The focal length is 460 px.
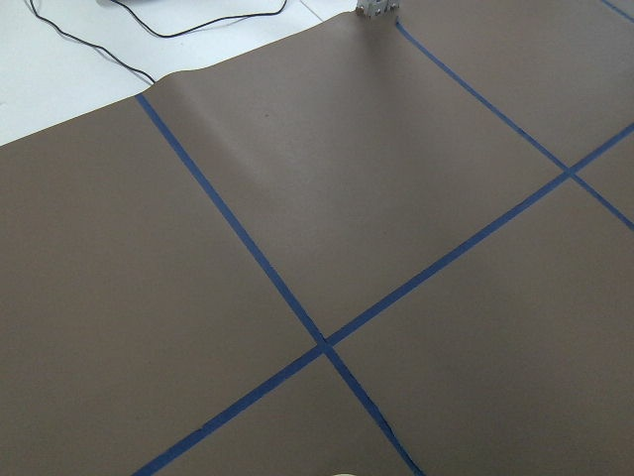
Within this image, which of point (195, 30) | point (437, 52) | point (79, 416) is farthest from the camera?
point (195, 30)

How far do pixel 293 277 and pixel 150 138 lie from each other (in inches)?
9.83

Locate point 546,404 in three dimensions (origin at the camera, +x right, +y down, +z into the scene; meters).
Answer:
(0.219, 0.156, 0.440)

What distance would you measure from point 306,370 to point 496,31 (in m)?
0.622

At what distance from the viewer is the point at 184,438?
1.291ft

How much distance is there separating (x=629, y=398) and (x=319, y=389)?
30.7 cm

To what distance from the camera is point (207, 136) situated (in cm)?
56.4

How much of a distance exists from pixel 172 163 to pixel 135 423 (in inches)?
11.29

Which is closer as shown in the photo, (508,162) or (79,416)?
(79,416)

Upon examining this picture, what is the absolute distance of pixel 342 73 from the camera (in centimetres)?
64.5

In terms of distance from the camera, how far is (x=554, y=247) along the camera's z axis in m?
0.534

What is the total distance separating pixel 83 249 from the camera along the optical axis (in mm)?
472

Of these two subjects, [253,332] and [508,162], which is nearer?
[253,332]

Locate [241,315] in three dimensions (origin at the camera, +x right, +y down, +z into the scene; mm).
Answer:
(-75, 74, 453)

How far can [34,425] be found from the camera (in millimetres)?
386

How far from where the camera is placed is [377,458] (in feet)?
1.316

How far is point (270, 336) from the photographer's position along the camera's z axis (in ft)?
1.463

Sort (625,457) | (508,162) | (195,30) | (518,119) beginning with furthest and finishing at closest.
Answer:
1. (195,30)
2. (518,119)
3. (508,162)
4. (625,457)

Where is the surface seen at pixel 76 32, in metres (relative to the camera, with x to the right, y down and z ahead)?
(-0.415, -0.359, 0.790)

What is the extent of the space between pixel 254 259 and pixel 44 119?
1.449 ft

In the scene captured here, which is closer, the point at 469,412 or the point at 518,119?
the point at 469,412

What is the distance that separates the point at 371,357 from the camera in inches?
17.54

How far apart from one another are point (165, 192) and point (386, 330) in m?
0.285
